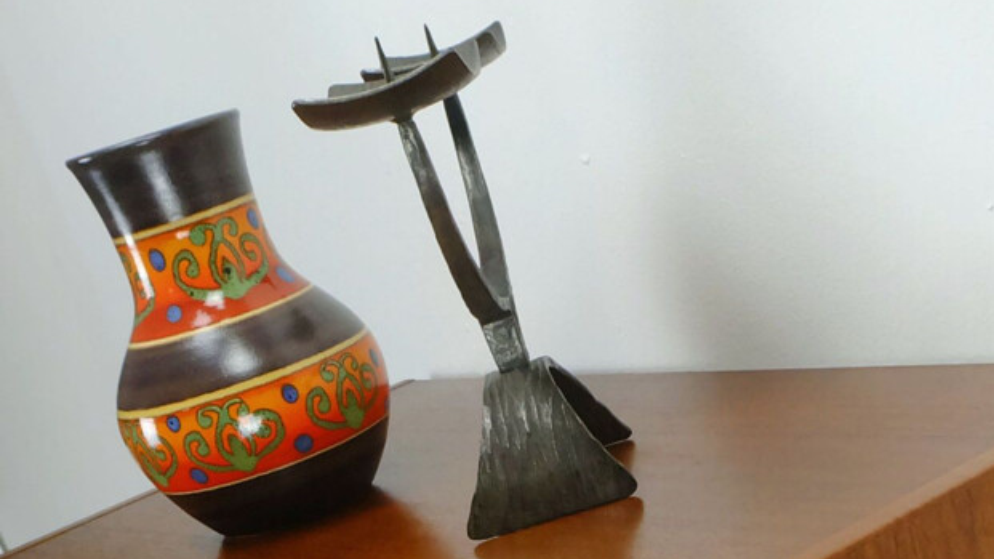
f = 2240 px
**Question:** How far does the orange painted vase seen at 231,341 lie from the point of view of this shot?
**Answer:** The depth of the orange painted vase seen at 231,341 is 129.0 cm.

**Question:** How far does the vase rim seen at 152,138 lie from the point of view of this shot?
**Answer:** The depth of the vase rim seen at 152,138 is 127.9 cm.

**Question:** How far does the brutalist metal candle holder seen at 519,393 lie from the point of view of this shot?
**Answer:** The depth of the brutalist metal candle holder seen at 519,393 is 121.0 cm.

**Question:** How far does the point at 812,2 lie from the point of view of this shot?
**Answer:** The depth of the point at 812,2 is 127.7 cm.

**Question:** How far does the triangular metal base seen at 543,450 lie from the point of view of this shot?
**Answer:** The depth of the triangular metal base seen at 543,450 is 119.9 cm.

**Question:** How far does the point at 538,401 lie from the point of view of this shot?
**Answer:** The depth of the point at 538,401 is 120.5 cm.

